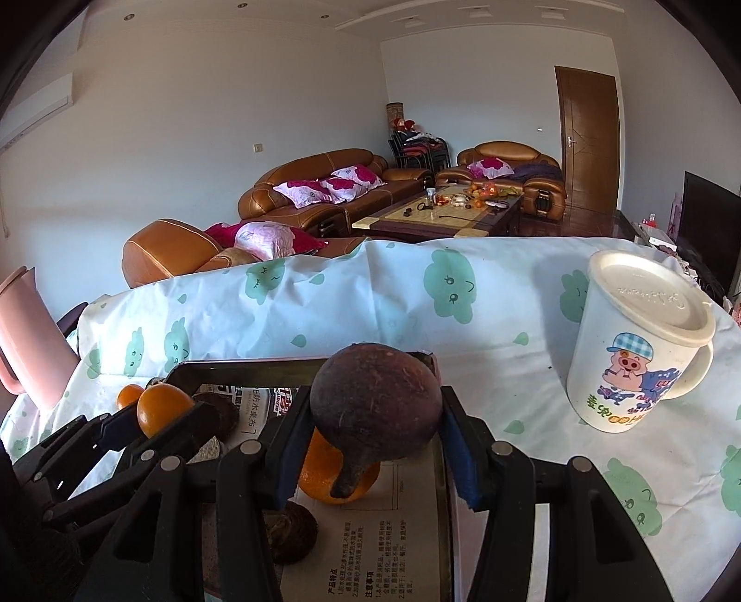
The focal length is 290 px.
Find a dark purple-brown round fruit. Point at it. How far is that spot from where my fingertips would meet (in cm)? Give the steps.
Where the fingertips would meet: at (376, 397), depth: about 12.9 cm
Dark purple-brown round fruit: at (376, 402), depth: about 8.8 cm
Forward = object depth - fingertip depth = 8.8 - 12.9 = -4.1 cm
Right of the fingertips: about 0.0 cm
Down from the fingertips: about -1.0 cm
Straight-line distance = sqrt(forward^2 + right^2 + down^2) = sqrt((-4.1)^2 + 0.0^2 + (-1.0)^2) = 4.2 cm
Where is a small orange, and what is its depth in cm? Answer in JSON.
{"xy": [323, 462], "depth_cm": 12.7}
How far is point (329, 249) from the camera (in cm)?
149.9
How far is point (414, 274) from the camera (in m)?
0.24
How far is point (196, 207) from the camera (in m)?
2.00
